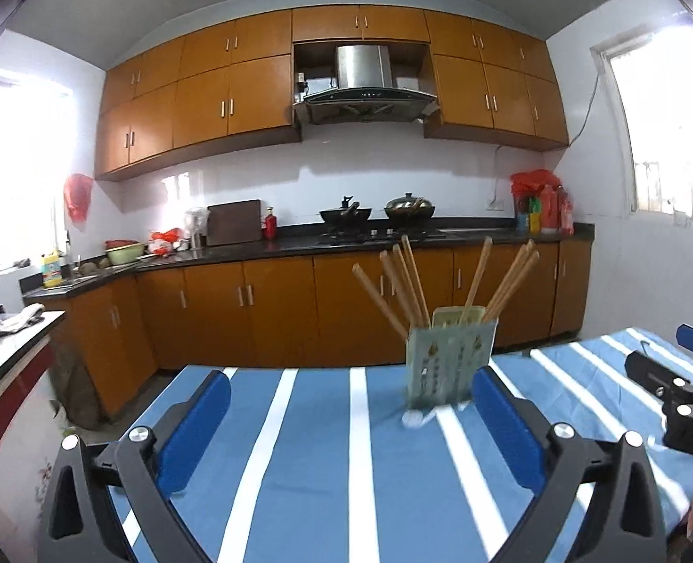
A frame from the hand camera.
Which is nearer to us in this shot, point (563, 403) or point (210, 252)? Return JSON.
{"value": "point (563, 403)"}
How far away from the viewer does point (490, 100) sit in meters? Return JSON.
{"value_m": 1.49}
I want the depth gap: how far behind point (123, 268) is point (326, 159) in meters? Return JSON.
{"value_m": 0.48}
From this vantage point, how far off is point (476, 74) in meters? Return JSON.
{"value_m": 1.45}
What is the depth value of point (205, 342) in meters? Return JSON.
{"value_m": 1.57}
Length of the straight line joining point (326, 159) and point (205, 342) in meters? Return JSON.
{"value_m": 1.45}
